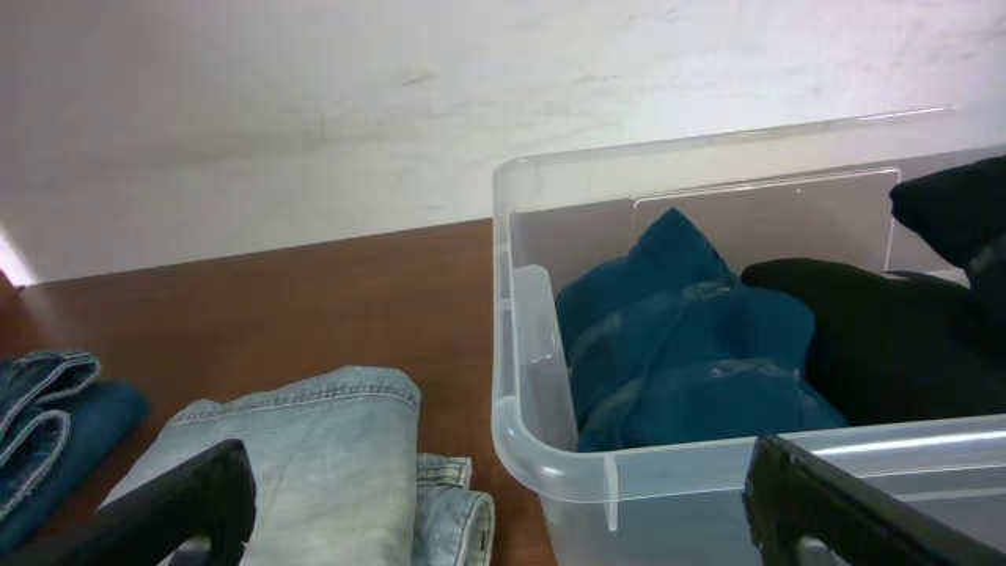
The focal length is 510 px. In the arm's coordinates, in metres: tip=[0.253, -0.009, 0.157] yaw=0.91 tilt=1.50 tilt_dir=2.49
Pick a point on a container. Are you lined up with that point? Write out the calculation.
Container: at (780, 189)
Going straight down, the gripper lands: below the image
Gap right in the image ~ 0.191 m
Gap up in the image ~ 0.285 m
Image right, in the arm's axes = (cos(yaw), sin(yaw)) = (cos(0.91), sin(0.91)) = (0.614, 0.790)
Image up, in the arm's axes = (-sin(yaw), cos(yaw)) = (-0.790, 0.614)
Move = gap right * image right + gap up * image up = 0.191 * (0.614, 0.790) + 0.285 * (-0.790, 0.614) = (-0.108, 0.326) m
New position = tip + move = (0.253, -0.009) + (-0.108, 0.326) = (0.145, 0.317) m
Length of the move = sqrt((-0.108)**2 + 0.326**2) = 0.343 m
Lined up (within 0.02 m)? 0.343 >= 0.02, so no
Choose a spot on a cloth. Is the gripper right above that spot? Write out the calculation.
Cloth: at (326, 430)
Going straight down, the gripper lands: below the image
Gap right in the image ~ -0.113 m
Gap up in the image ~ 0.137 m
Image right, in the arm's axes = (cos(yaw), sin(yaw)) = (cos(0.91), sin(0.91)) = (0.614, 0.790)
Image up, in the arm's axes = (-sin(yaw), cos(yaw)) = (-0.790, 0.614)
Move = gap right * image right + gap up * image up = -0.113 * (0.614, 0.790) + 0.137 * (-0.790, 0.614) = (-0.178, -0.005) m
New position = tip + move = (0.253, -0.009) + (-0.178, -0.005) = (0.075, -0.014) m
Length of the move = sqrt((-0.178)**2 + (-0.005)**2) = 0.178 m
Lined up (within 0.02 m)? 0.178 >= 0.02, so no
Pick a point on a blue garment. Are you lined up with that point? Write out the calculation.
Blue garment: at (686, 343)
Going straight down, the gripper lands: below the image
Gap right in the image ~ 0.086 m
Gap up in the image ~ 0.154 m
Image right, in the arm's axes = (cos(yaw), sin(yaw)) = (cos(0.91), sin(0.91)) = (0.614, 0.790)
Image up, in the arm's axes = (-sin(yaw), cos(yaw)) = (-0.790, 0.614)
Move = gap right * image right + gap up * image up = 0.086 * (0.614, 0.790) + 0.154 * (-0.790, 0.614) = (-0.069, 0.162) m
New position = tip + move = (0.253, -0.009) + (-0.069, 0.162) = (0.184, 0.153) m
Length of the move = sqrt((-0.069)**2 + 0.162**2) = 0.176 m
Lined up (within 0.02 m)? 0.176 >= 0.02, so no
